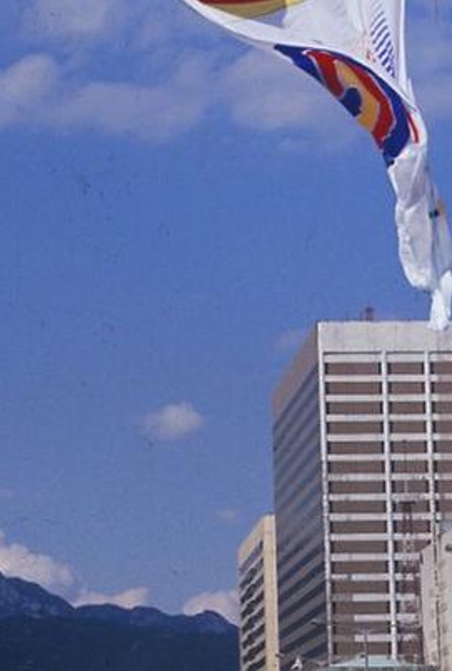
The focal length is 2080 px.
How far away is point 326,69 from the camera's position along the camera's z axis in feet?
64.8

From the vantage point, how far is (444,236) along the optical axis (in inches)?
750

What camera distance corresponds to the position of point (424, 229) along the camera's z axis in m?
18.9

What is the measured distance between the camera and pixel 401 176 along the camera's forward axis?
18912mm

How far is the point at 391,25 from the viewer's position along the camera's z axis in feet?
64.4

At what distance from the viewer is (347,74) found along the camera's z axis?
19.6 m

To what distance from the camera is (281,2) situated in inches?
795

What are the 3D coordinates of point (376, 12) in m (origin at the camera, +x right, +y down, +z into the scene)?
(1.42, -3.06, 19.77)

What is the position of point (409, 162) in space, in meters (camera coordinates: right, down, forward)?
(1.66, -1.56, 18.88)

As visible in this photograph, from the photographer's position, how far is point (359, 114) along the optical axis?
19687mm

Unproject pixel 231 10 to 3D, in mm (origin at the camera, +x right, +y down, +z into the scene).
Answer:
(48, -3111, 20005)

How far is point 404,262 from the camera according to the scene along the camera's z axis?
18996 mm
